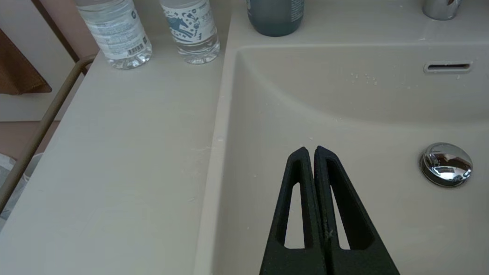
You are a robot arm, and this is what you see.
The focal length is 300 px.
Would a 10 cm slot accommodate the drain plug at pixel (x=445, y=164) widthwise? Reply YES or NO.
YES.

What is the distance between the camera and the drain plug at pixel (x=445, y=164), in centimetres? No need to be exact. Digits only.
43

